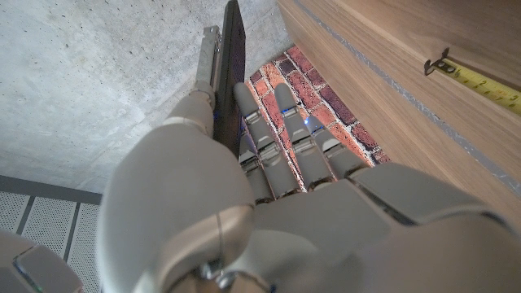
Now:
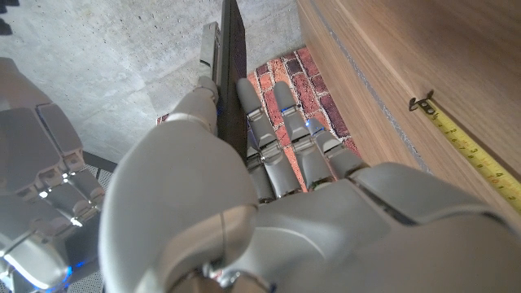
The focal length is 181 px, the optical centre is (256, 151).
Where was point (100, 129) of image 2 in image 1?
[108, 168]
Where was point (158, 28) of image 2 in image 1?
[149, 59]
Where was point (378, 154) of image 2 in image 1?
[392, 131]
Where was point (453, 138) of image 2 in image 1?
[485, 91]
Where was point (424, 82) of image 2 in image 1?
[436, 42]
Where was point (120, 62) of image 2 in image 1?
[118, 99]
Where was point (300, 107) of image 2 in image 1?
[301, 104]
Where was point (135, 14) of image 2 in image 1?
[126, 50]
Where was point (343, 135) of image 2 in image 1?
[350, 122]
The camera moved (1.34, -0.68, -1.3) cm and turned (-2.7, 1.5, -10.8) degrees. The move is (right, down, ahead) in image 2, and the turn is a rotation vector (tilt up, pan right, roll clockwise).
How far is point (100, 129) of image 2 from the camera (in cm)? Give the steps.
Same point in image 1: (108, 168)
Lens distortion: small
Without the rotation = (108, 168) rotated by (2.7, -1.5, 10.8) degrees = (100, 131)
Parallax in y = 131 - 129 = 2 px, too small to triangulate
Depth ≈ 109.5 cm
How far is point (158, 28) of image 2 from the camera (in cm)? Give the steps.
Same point in image 1: (149, 59)
Lens distortion: small, but non-square pixels can throw off triangulation
Depth ≈ 73.4 cm
